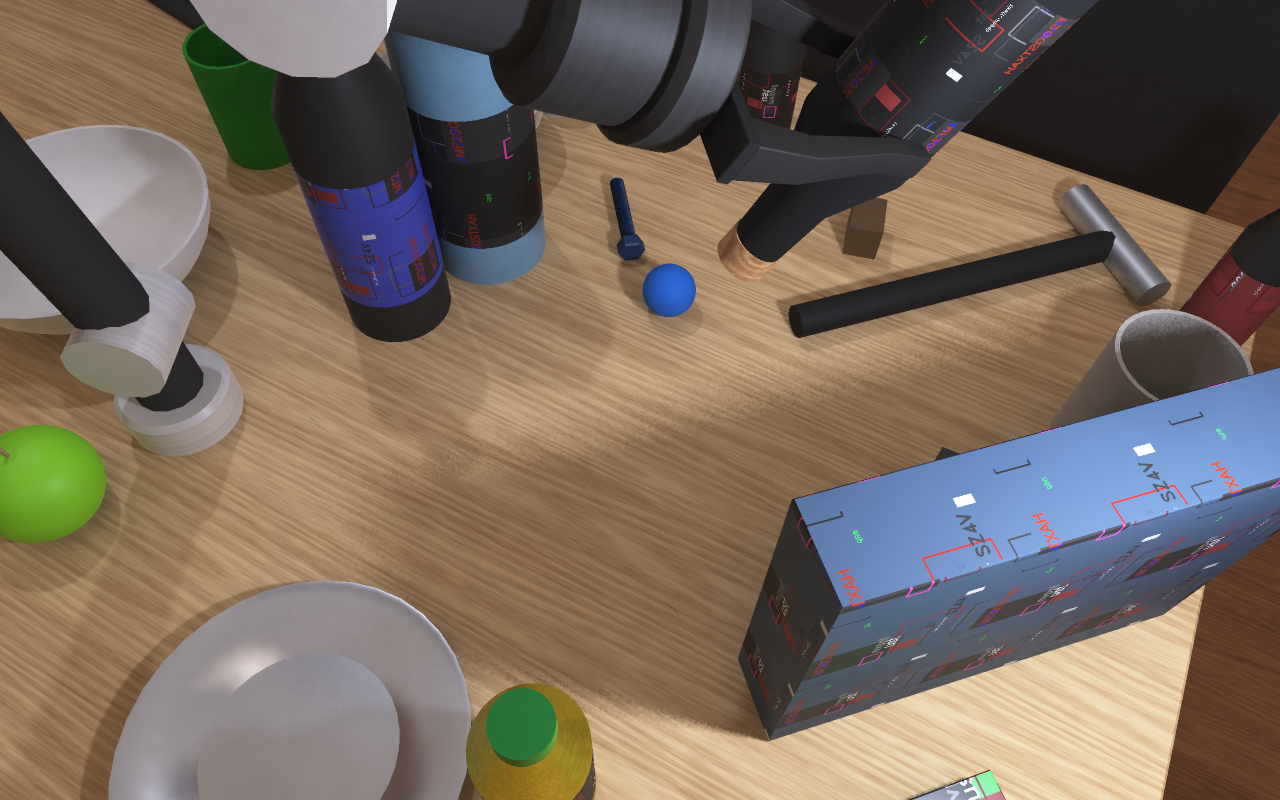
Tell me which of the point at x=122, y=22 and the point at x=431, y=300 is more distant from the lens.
The point at x=122, y=22.

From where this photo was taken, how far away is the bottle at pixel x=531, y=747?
~38.2 cm.

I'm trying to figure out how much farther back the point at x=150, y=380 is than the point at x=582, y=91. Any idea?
~24.2 cm.

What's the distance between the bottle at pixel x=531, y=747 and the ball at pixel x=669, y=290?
~36.0 cm.

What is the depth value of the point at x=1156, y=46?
~95.5 cm.

